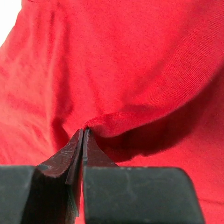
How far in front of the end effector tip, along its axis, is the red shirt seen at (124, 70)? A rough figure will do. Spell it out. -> two inches
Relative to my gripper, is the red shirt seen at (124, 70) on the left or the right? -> right
